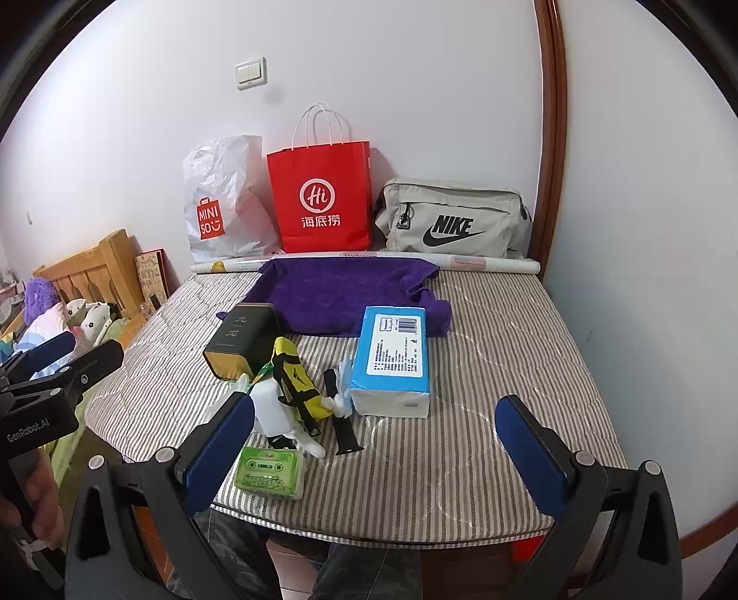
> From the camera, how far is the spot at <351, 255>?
Its depth is about 620 millimeters.
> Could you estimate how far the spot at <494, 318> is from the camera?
Depth: 489 millimeters.
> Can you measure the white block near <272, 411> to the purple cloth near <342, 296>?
It comes to 325 millimeters.
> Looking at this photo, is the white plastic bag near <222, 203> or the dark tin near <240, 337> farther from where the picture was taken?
The white plastic bag is further.
